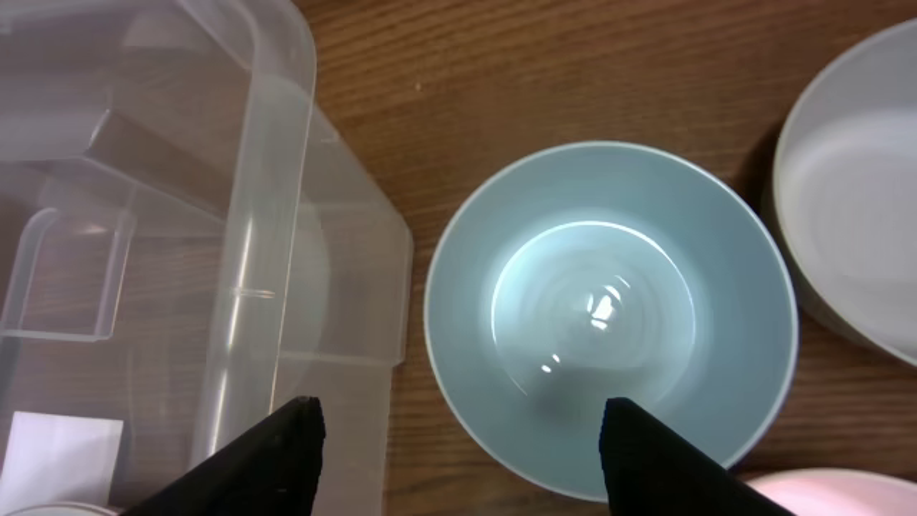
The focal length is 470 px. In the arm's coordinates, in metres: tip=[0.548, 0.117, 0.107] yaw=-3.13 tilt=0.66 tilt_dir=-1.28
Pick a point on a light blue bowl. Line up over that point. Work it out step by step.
Light blue bowl: at (609, 316)
Where the gripper would land: (507, 390)
Gap right in the image ≈ 0.043 m
Gap up in the image ≈ 0.030 m
Image right, in the arm's axes = (cos(yaw), sin(yaw)) = (cos(-3.13), sin(-3.13)) = (-1.000, -0.012)
Image up, in the arm's axes = (-sin(yaw), cos(yaw)) = (0.012, -1.000)
Move = gap right * image right + gap up * image up = 0.043 * (-1.000, -0.012) + 0.030 * (0.012, -1.000) = (-0.043, -0.031) m
Target = tip + move = (0.548, 0.117) + (-0.043, -0.031) = (0.505, 0.086) m
Length of the move = sqrt((-0.043)^2 + (-0.031)^2) = 0.053 m
Already lined up (within 0.02 m)? 0.053 >= 0.02, so no
